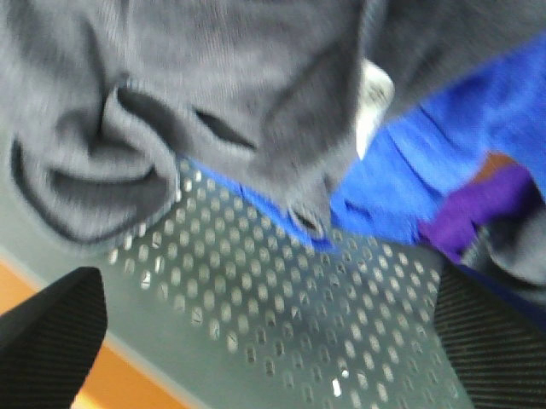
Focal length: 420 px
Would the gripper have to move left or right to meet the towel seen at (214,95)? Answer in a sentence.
To grasp the towel seen at (214,95), the jaws have to slide left.
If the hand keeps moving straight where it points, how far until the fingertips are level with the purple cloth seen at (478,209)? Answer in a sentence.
Looking down the gripper's axis, the fingertips are behind the purple cloth seen at (478,209) by 10.6 centimetres.
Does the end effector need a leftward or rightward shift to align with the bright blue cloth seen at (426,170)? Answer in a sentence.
Horizontally, the bright blue cloth seen at (426,170) is offset from the gripper to the right.
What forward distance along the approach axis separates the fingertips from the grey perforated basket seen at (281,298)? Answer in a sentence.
Measured along the approach axis, the fingertips are short of the grey perforated basket seen at (281,298) by 8.4 centimetres.
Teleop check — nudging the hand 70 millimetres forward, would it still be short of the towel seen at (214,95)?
yes
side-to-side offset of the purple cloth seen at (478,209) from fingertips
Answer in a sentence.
The side-to-side move that centers the gripper on the purple cloth seen at (478,209) is 11.3 centimetres to the right.
